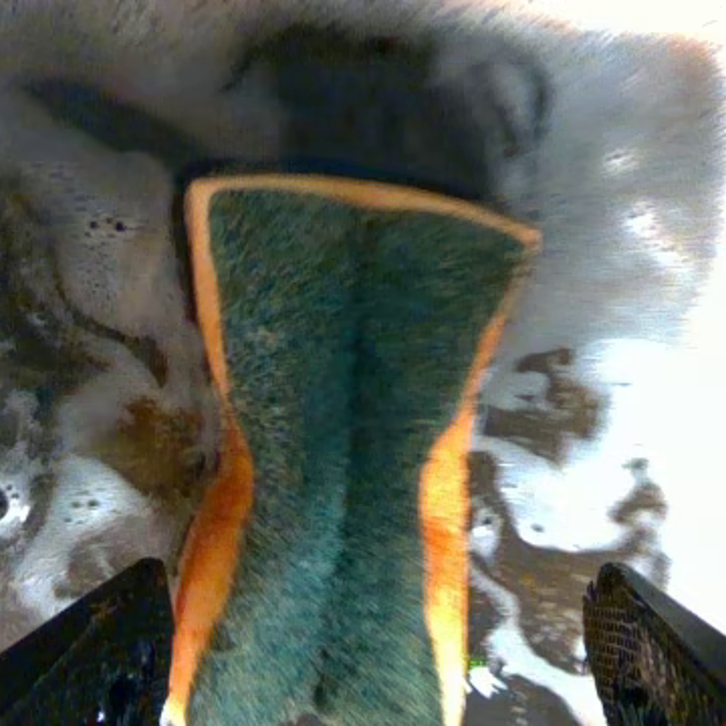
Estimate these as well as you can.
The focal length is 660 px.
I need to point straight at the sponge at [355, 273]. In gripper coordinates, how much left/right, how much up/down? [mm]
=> left: 3, up: 40
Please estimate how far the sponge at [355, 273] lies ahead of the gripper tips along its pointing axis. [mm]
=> 27
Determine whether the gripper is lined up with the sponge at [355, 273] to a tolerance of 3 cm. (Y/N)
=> N.
